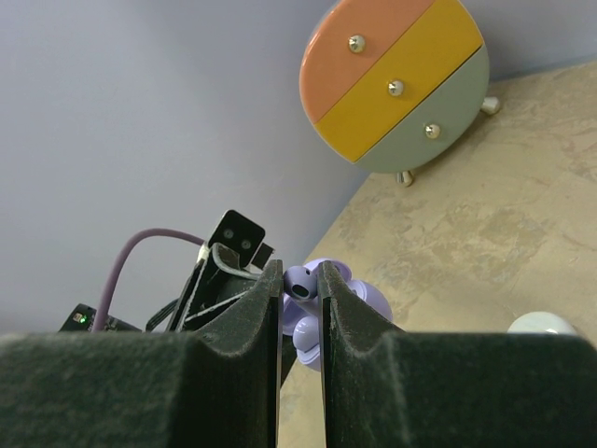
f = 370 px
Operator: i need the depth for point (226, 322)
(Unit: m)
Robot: Roughly 0.085 meters from the viewpoint.
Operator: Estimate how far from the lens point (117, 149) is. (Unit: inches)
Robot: It's about 23.6 inches away.
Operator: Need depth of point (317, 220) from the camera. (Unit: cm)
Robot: Roughly 72.7 centimeters from the viewpoint.
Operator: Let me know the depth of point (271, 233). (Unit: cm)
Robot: Approximately 70.6 centimeters.
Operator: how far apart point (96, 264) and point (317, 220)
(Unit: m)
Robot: ~0.405 meters
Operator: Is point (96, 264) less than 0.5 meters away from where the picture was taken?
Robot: no
